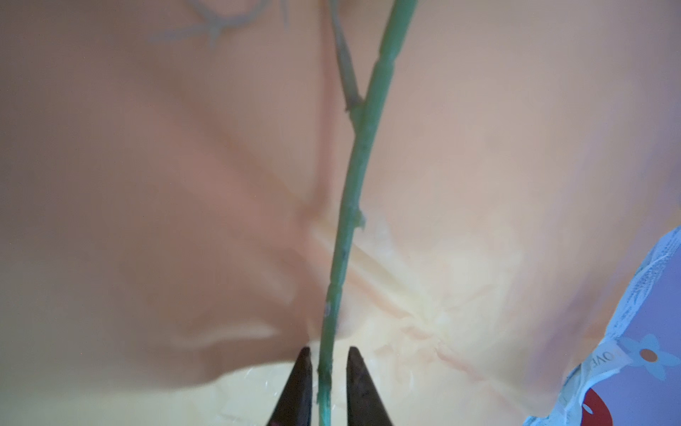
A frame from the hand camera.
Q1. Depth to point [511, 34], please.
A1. 8.3 cm

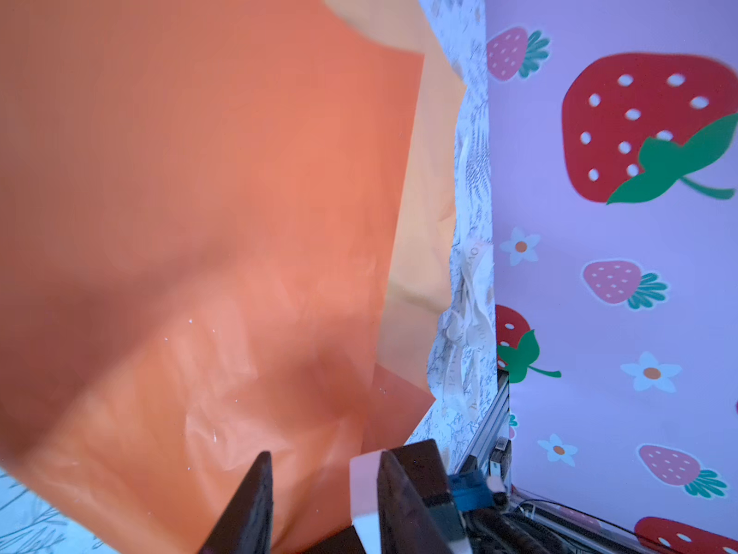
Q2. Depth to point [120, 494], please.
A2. 12.2 cm

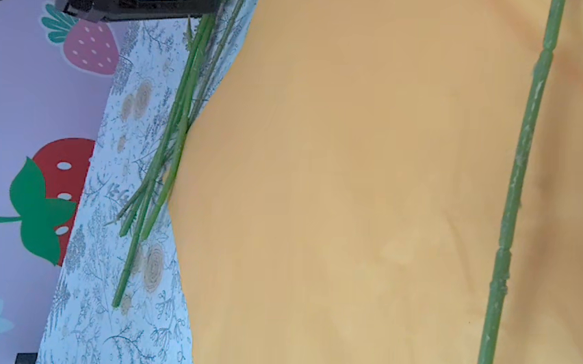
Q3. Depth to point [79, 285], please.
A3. 55.4 cm

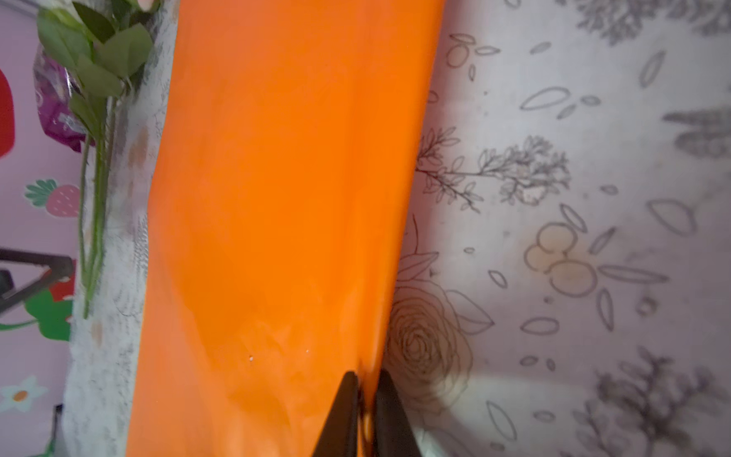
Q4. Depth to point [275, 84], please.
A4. 13.7 cm

